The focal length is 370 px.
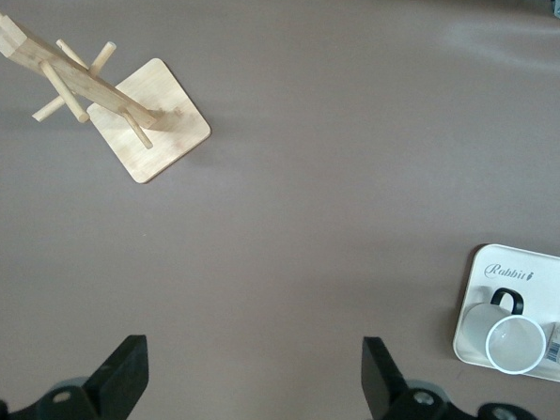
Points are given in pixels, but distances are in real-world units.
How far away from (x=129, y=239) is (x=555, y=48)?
0.815 m

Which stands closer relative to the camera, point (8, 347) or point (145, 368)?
point (145, 368)

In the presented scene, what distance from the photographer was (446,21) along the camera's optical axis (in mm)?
634

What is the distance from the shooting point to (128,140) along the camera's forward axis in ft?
2.073

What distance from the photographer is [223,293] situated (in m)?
0.650

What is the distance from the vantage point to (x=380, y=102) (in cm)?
63.9

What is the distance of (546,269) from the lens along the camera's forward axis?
649 mm

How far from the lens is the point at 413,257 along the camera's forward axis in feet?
2.131

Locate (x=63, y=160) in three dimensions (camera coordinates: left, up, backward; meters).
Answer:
(0.384, 0.088, -0.641)

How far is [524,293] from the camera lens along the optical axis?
650mm

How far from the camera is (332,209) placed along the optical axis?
2.118ft

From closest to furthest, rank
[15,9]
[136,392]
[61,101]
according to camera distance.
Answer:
[136,392], [61,101], [15,9]

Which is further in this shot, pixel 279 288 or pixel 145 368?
pixel 279 288

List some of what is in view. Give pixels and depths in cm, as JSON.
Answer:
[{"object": "cup", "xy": [515, 342], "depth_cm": 60.8}, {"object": "tray", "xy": [527, 272], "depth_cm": 64.9}]

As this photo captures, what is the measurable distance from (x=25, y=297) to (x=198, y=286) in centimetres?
31.7

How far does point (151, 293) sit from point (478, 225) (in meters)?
0.599

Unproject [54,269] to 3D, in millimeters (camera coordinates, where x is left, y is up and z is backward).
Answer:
(408, -107, -647)

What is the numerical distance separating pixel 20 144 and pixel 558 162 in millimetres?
953
